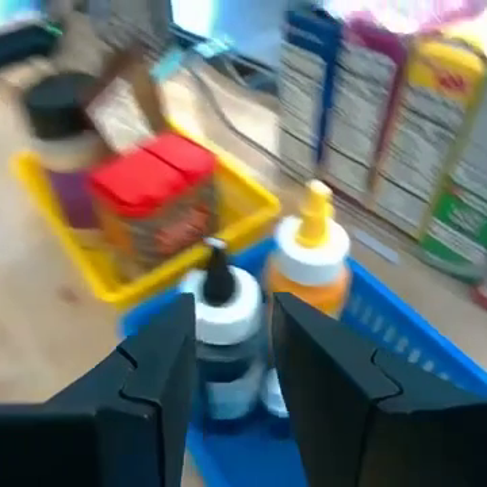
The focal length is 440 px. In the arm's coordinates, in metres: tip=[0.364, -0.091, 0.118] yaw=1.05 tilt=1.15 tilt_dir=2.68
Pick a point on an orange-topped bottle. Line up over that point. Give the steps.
Orange-topped bottle: at (313, 257)
Spot straight below the gripper: (257, 485)
Offset right in the picture ≈ 0.028 m
Offset up in the picture ≈ 0.050 m
Picture right, in the arm's axes = (cos(yaw), sin(yaw)) = (cos(1.05), sin(1.05)) = (0.498, 0.867)
Picture up, in the arm's axes = (-sin(yaw), cos(yaw)) = (-0.867, 0.498)
Move = offset right × picture right + offset up × picture up = 0.028 × (0.498, 0.867) + 0.050 × (-0.867, 0.498) = (-0.029, 0.049) m
Target = tip + move = (0.364, -0.091) + (-0.029, 0.049) = (0.335, -0.042) m
Length of the move = √((-0.029)² + 0.049²) = 0.057 m
Lined up to begin with (within 0.02 m)? 0.057 ≥ 0.02, so no
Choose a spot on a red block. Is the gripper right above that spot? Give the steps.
Red block: at (156, 183)
Spot straight below the gripper: (257, 485)
Offset right in the picture ≈ -0.039 m
Offset up in the picture ≈ 0.117 m
Picture right, in the arm's axes = (cos(yaw), sin(yaw)) = (cos(1.05), sin(1.05)) = (0.498, 0.867)
Picture up, in the arm's axes = (-sin(yaw), cos(yaw)) = (-0.867, 0.498)
Move = offset right × picture right + offset up × picture up = -0.039 × (0.498, 0.867) + 0.117 × (-0.867, 0.498) = (-0.121, 0.024) m
Target = tip + move = (0.364, -0.091) + (-0.121, 0.024) = (0.243, -0.067) m
Length of the move = √((-0.121)² + 0.024²) = 0.123 m
Lined up (within 0.02 m)? 0.123 ≥ 0.02, so no
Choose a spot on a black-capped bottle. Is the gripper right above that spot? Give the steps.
Black-capped bottle: at (223, 318)
Spot straight below the gripper: (257, 485)
Offset right in the picture ≈ -0.007 m
Offset up in the picture ≈ 0.025 m
Picture right, in the arm's axes = (cos(yaw), sin(yaw)) = (cos(1.05), sin(1.05)) = (0.498, 0.867)
Picture up, in the arm's axes = (-sin(yaw), cos(yaw)) = (-0.867, 0.498)
Move = offset right × picture right + offset up × picture up = -0.007 × (0.498, 0.867) + 0.025 × (-0.867, 0.498) = (-0.025, 0.006) m
Target = tip + move = (0.364, -0.091) + (-0.025, 0.006) = (0.339, -0.085) m
Length of the move = √((-0.025)² + 0.006²) = 0.026 m
Lined up (within 0.02 m)? 0.026 ≥ 0.02, so no
